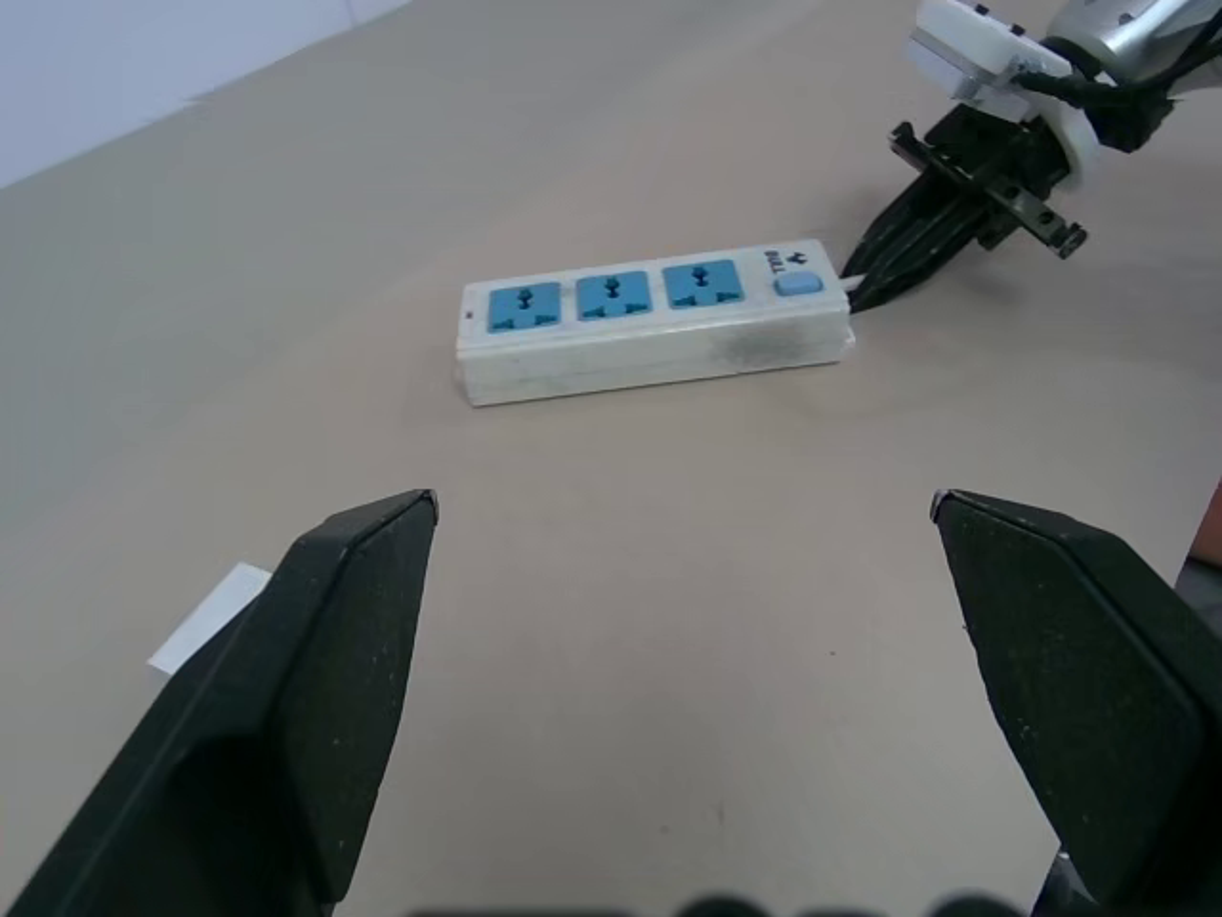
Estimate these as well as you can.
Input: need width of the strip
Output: 57 mm
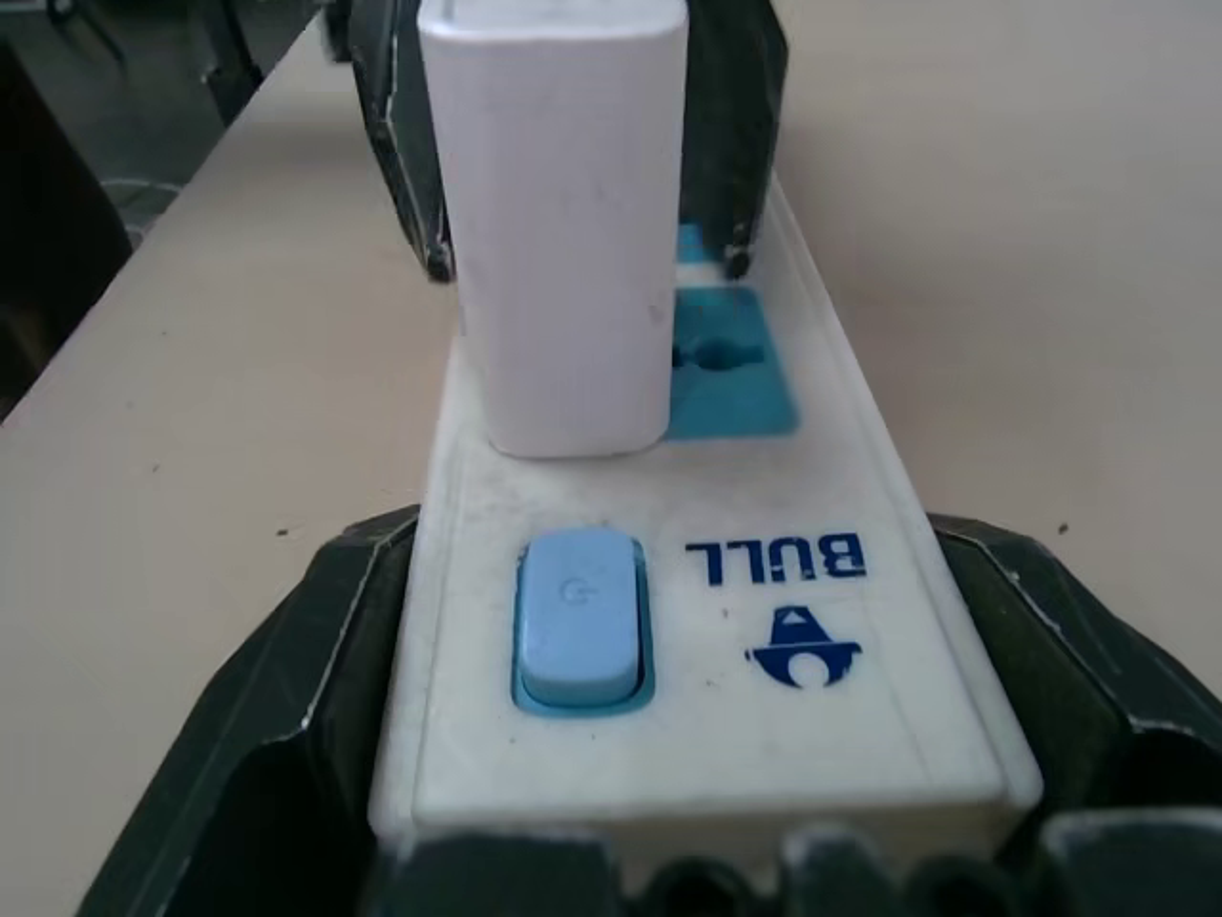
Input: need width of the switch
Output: 12 mm
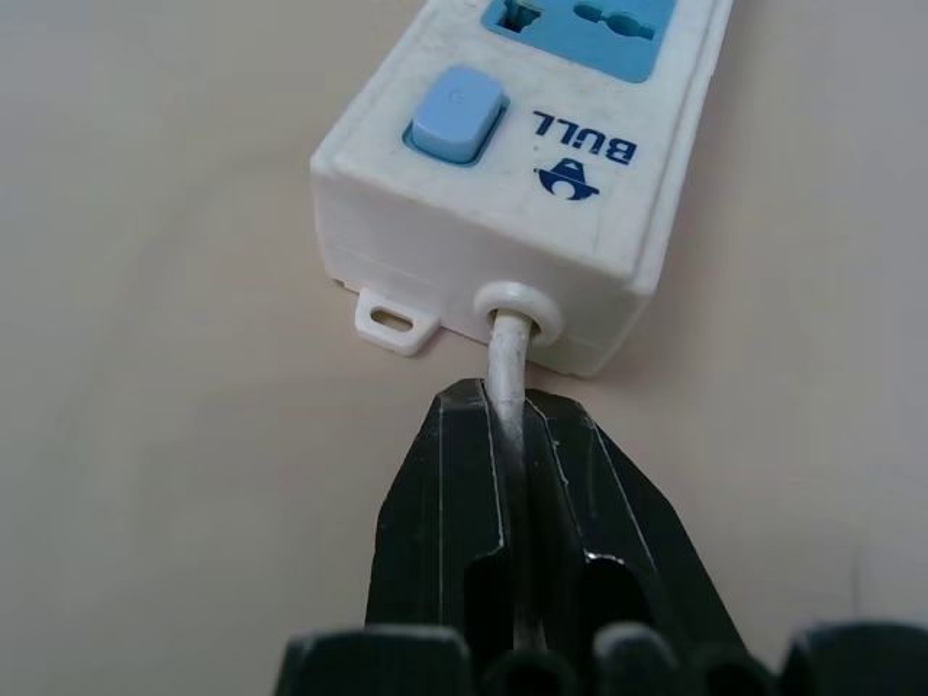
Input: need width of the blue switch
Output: 13 mm
